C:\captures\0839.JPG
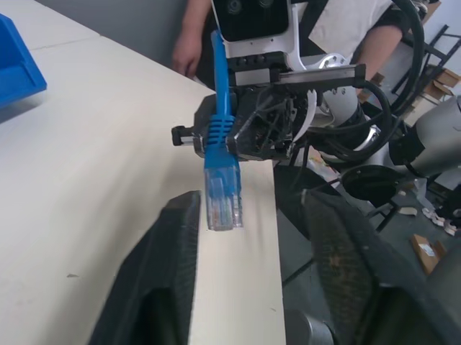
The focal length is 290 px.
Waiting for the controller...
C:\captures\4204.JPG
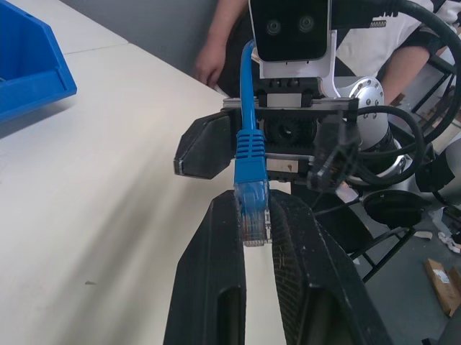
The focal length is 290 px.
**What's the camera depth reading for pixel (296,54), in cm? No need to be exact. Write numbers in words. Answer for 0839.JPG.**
seventeen centimetres

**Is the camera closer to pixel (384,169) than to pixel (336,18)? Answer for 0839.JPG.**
yes

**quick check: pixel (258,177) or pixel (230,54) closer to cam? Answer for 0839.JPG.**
pixel (230,54)

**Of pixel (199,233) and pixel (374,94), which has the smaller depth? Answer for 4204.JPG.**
pixel (199,233)

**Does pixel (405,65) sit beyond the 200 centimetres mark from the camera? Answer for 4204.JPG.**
no

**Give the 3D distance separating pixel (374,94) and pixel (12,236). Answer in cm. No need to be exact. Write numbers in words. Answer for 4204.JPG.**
thirty centimetres

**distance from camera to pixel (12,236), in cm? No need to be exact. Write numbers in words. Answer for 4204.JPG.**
eighteen centimetres

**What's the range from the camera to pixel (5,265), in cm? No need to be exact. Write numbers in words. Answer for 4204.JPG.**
seventeen centimetres

